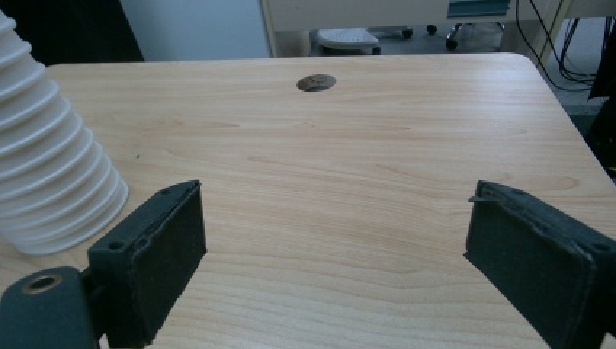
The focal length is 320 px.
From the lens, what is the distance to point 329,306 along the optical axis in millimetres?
177

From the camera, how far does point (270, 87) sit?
40.0 cm

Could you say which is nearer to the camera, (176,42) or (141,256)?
(141,256)

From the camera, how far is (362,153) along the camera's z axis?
27.6 cm

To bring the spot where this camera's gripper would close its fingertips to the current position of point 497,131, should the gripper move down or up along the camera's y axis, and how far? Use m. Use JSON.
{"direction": "up", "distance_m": 0.044}

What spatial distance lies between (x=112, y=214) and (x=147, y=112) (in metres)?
0.184

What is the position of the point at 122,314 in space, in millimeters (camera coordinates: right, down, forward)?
(-38, 29, 64)

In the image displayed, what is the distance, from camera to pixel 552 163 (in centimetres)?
23.8

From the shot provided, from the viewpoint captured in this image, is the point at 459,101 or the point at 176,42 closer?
the point at 459,101

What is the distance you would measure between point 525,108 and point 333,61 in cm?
24.0

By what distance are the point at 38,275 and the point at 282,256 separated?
0.153 meters

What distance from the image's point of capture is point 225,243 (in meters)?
0.220

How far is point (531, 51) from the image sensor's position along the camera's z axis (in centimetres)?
126.3

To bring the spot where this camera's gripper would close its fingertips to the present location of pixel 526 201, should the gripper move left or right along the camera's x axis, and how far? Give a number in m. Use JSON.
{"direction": "right", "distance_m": 0.047}

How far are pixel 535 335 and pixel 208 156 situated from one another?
27.3cm

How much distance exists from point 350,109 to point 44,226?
10.94 inches

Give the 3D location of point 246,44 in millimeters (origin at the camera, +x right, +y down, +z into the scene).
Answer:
(-307, -651, 1581)

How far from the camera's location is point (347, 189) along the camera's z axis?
0.244m

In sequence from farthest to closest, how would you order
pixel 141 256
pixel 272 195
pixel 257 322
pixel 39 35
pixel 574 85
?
pixel 574 85, pixel 39 35, pixel 272 195, pixel 257 322, pixel 141 256

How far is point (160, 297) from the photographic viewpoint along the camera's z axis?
0.232 feet

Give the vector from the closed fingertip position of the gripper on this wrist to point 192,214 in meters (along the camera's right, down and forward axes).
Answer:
(-0.040, 0.004, -0.026)

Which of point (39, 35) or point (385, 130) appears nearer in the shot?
point (385, 130)

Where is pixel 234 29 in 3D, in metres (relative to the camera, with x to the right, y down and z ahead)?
(-0.357, -0.707, 1.542)

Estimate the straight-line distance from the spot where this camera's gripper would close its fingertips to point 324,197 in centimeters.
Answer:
13.0

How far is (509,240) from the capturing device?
78mm

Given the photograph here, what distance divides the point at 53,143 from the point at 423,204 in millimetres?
252

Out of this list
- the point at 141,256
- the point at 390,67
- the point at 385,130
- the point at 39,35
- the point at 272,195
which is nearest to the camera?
the point at 141,256
